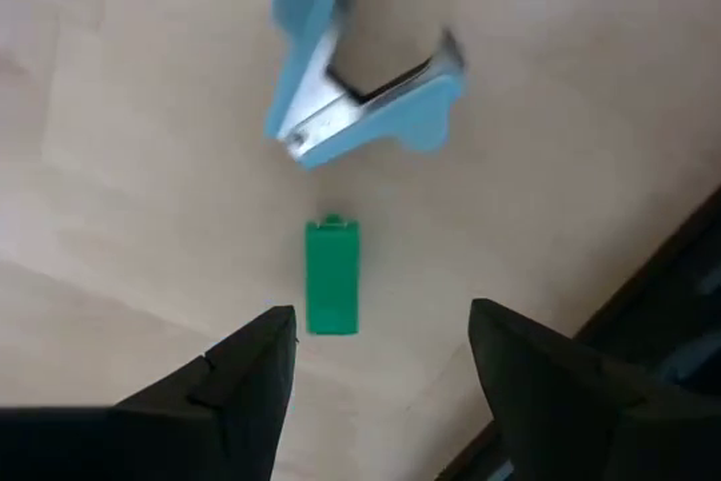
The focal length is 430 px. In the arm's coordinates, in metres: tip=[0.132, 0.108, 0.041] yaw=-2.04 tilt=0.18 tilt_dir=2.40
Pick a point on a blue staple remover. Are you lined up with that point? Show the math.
Blue staple remover: pixel (327, 119)
Going straight down, the gripper lands at: (377, 228)
Offset right in the picture ~ -0.016 m
Offset up in the picture ~ 0.040 m
Picture right, in the arm's axes = (cos(yaw), sin(yaw)) = (cos(-2.04), sin(-2.04)) = (-0.452, -0.892)
Picture up, in the arm's axes = (-sin(yaw), cos(yaw)) = (0.892, -0.452)
Move = offset right * picture right + offset up * picture up = -0.016 * (-0.452, -0.892) + 0.040 * (0.892, -0.452) = (0.043, -0.004) m
Goal = tip + move = (0.132, 0.108) + (0.043, -0.004) = (0.175, 0.104) m
Length of the move = sqrt(0.043**2 + (-0.004)**2) = 0.043 m
Lined up (within 0.02 m)? 0.043 >= 0.02, so no
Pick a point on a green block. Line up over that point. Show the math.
Green block: pixel (330, 234)
Going straight down, the gripper lands at: (377, 228)
Offset right in the picture ~ -0.015 m
Offset up in the picture ~ 0.003 m
Picture right, in the arm's axes = (cos(yaw), sin(yaw)) = (cos(-2.04), sin(-2.04)) = (-0.452, -0.892)
Picture up, in the arm's axes = (-sin(yaw), cos(yaw)) = (0.892, -0.452)
Move = offset right * picture right + offset up * picture up = -0.015 * (-0.452, -0.892) + 0.003 * (0.892, -0.452) = (0.009, 0.012) m
Goal = tip + move = (0.132, 0.108) + (0.009, 0.012) = (0.141, 0.120) m
Length of the move = sqrt(0.009**2 + 0.012**2) = 0.015 m
Lined up before moving (within 0.02 m)? 0.015 < 0.02, so yes
